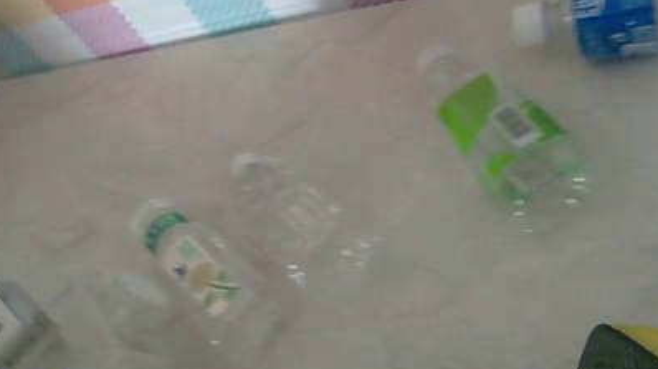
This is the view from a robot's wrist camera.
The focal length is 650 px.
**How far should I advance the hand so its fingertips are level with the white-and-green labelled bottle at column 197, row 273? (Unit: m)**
0.299 m.

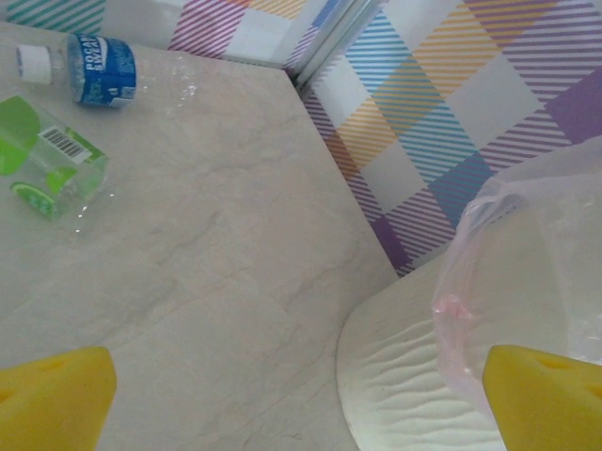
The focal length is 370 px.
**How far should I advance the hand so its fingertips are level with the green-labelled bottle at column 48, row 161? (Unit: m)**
0.193 m.

